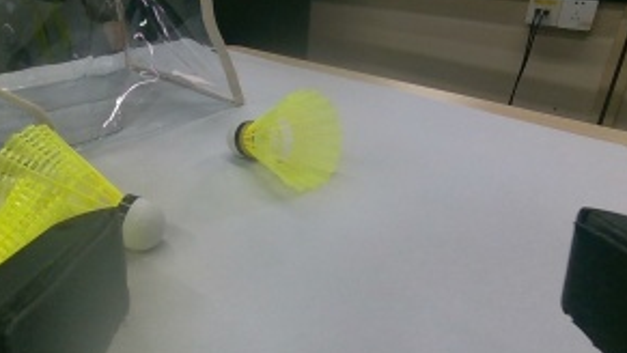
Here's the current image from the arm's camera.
Scanning upward from the bottom edge of the image, which of the yellow plastic shuttlecock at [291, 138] or the wall socket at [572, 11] do you hit last?
=> The wall socket.
If the image were mirrored left to right before planning, on which side, right or left, would the wall socket appear?
=> Left.
If you cropped rows off the top of the photo one at a time, which of the wall socket or the yellow plastic shuttlecock would disappear first?
=> The wall socket.
If this photo were cropped to just its right half, would most of the wall socket survive the crop?
=> Yes.
To bring the camera into contact with one of the wall socket or the yellow plastic shuttlecock, which needs less travel?
=> The yellow plastic shuttlecock.
